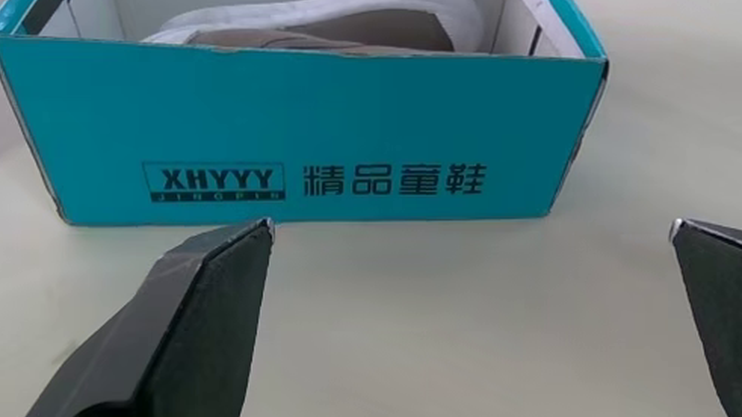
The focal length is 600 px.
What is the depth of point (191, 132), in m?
0.229
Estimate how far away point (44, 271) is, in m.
0.242
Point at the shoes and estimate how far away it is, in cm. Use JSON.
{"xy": [321, 20], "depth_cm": 29.0}
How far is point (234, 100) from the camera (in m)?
0.221
